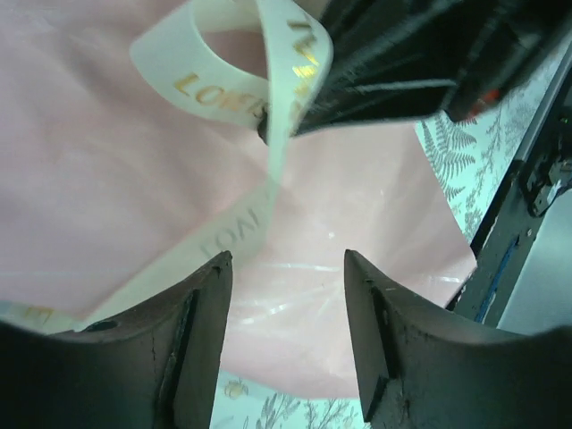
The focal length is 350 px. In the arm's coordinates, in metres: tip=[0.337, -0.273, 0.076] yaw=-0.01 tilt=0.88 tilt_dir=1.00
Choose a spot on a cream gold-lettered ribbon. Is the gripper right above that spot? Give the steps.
Cream gold-lettered ribbon: at (223, 88)
Going straight down, the gripper lands at: (255, 247)
Gap right in the image ≈ -0.029 m
Gap up in the image ≈ 0.067 m
Image right, in the arm's axes = (cos(yaw), sin(yaw)) = (cos(-0.01), sin(-0.01)) = (1.000, -0.010)
Image up, in the arm's axes = (-sin(yaw), cos(yaw)) = (0.010, 1.000)
Move = gap right × image right + gap up × image up = -0.029 × (1.000, -0.010) + 0.067 × (0.010, 1.000) = (-0.028, 0.067) m
Target = tip + move = (0.337, -0.273) + (-0.028, 0.067) = (0.309, -0.206) m
Distance to move = √((-0.028)² + 0.067²) = 0.073 m
Lined up (within 0.02 m)? 0.073 ≥ 0.02, so no
